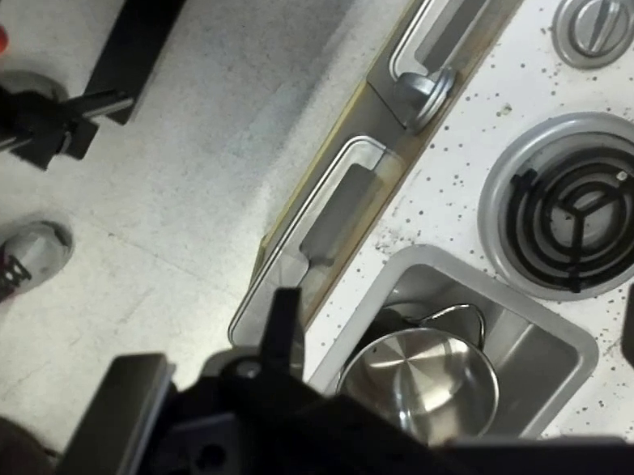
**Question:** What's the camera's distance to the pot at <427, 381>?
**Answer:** 19.4 inches.

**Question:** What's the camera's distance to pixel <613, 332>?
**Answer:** 17.8 inches.

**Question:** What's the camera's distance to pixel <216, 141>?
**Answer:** 38.8 inches.

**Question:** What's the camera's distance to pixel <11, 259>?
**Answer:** 39.8 inches.

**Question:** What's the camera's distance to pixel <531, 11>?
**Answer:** 14.5 inches.

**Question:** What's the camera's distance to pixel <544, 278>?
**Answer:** 16.6 inches.

